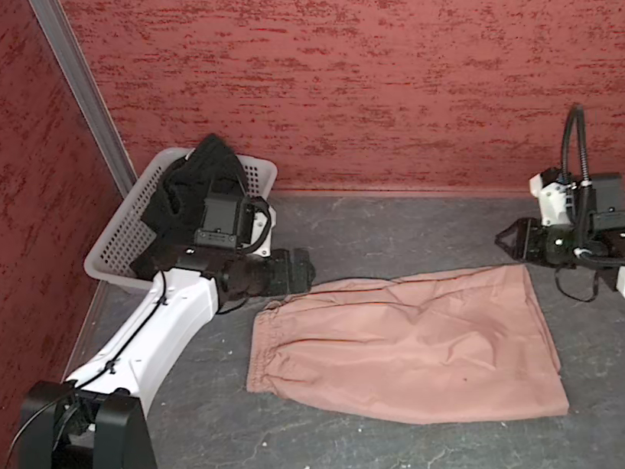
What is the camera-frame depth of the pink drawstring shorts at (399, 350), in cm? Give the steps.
Opposite edges: (249, 359), (549, 340)
Actual size ~ 52.4 cm
Apparent size = sqrt((549 - 249)**2 + (359 - 340)**2) = 301 px
Focal length ~ 550 px
Depth = focal length * actual size / apparent size = 550 * 52.4 / 301 = 95.7 cm
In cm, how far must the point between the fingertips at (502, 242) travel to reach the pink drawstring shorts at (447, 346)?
20.0
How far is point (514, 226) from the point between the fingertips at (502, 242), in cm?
7.3
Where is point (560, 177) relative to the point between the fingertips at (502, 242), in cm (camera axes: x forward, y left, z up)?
-9.0, -6.4, 9.5
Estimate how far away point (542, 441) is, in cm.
89.2
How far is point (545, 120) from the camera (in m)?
1.11
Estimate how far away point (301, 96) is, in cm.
106.7
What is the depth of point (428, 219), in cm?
120.0
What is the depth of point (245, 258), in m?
0.74
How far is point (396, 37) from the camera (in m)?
0.97
